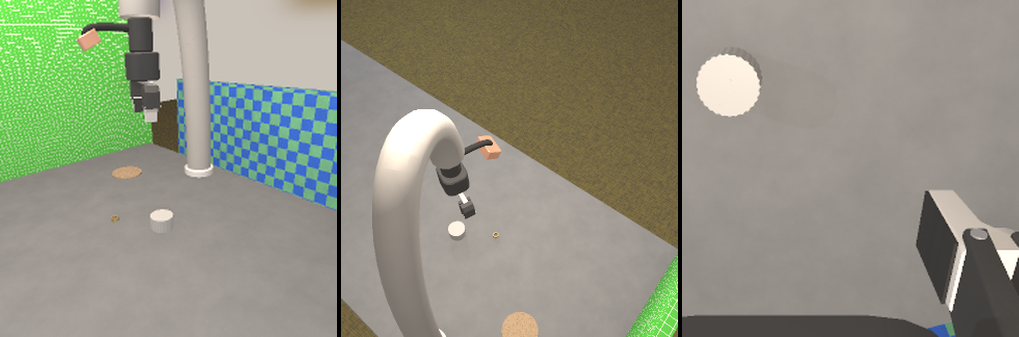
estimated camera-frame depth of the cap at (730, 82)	0.338 meters
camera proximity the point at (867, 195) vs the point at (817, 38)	the point at (817, 38)
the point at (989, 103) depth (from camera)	0.408 meters
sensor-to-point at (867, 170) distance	0.422 meters
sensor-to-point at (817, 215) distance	0.437 meters
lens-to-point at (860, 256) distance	0.465 meters
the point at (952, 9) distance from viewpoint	0.367 meters
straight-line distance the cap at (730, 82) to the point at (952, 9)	0.186 meters
